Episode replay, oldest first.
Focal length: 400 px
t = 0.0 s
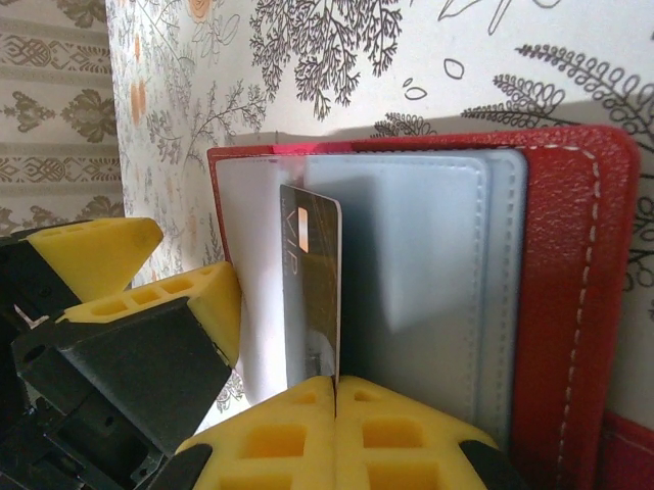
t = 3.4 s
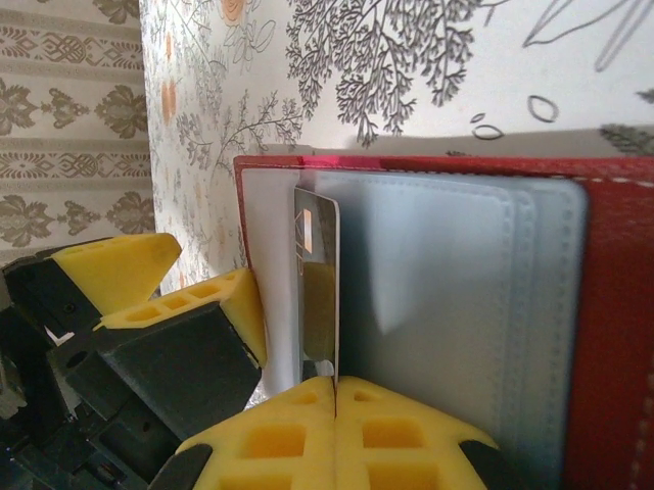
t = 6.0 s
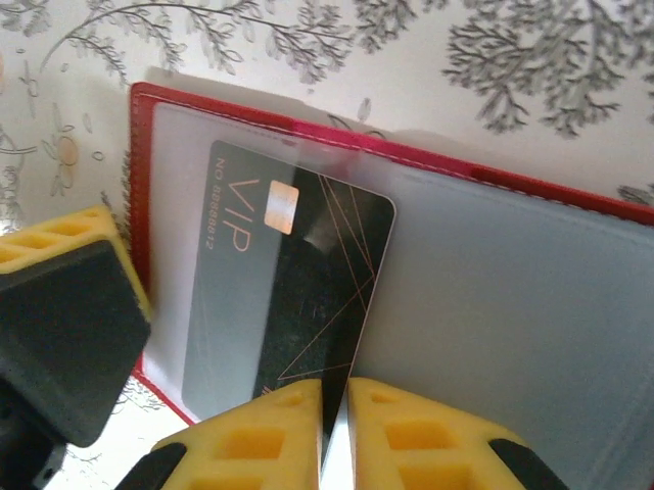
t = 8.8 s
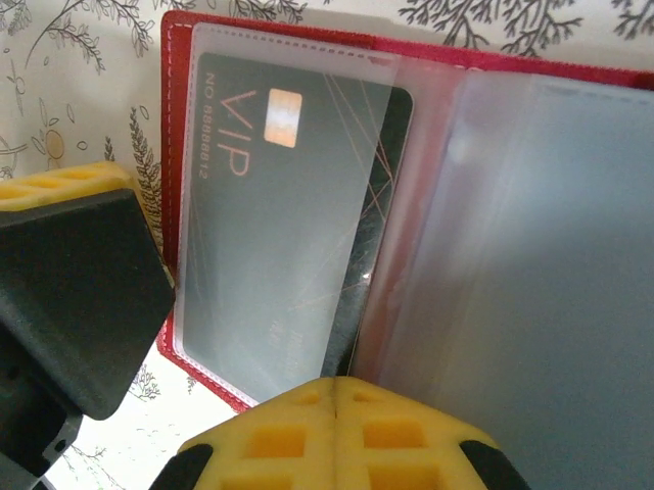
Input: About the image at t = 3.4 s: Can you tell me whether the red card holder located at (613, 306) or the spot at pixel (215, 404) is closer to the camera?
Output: The red card holder located at (613, 306)
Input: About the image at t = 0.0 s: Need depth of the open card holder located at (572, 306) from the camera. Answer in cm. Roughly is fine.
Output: 6 centimeters
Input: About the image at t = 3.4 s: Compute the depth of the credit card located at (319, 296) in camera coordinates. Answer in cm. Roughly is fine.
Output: 11 centimeters
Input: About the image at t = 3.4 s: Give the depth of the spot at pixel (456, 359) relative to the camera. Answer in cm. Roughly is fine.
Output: 7 centimeters
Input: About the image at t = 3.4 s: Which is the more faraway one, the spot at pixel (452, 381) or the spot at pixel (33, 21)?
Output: The spot at pixel (33, 21)
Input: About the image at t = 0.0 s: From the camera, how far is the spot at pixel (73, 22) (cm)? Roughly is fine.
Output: 49 centimeters
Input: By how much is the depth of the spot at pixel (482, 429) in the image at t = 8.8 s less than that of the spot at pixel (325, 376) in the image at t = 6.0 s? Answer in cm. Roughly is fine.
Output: 2 centimeters
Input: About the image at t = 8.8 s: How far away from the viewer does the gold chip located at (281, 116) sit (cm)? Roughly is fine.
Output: 9 centimeters
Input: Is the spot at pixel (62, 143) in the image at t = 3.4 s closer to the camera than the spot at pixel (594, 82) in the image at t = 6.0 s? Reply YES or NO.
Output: NO
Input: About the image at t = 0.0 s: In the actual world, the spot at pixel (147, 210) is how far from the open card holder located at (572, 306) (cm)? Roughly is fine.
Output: 37 centimeters
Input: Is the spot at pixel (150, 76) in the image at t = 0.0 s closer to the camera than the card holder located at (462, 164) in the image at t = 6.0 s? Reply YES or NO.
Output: NO
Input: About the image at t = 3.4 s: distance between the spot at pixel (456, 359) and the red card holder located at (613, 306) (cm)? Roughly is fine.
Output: 3 centimeters
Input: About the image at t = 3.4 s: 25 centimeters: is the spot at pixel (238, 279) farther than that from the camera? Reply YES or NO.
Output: NO
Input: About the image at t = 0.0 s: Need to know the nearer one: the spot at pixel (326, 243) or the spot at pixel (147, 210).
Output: The spot at pixel (326, 243)
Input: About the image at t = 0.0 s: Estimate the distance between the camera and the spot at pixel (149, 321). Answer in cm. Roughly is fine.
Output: 12 centimeters
